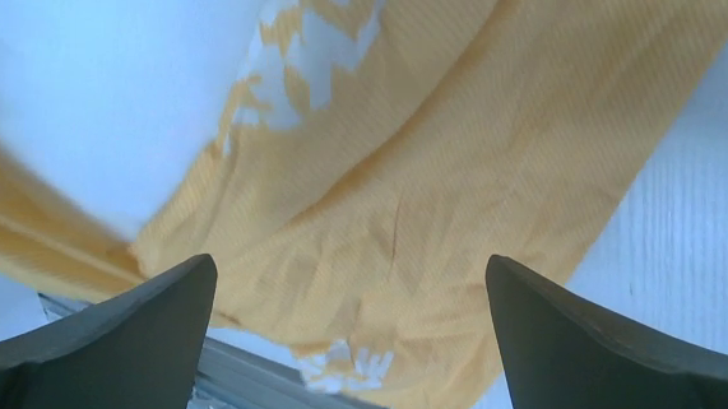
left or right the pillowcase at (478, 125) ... right
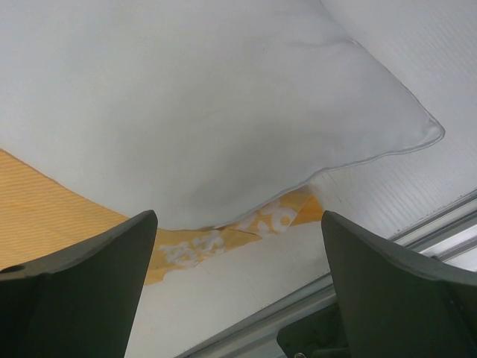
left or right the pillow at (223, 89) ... left
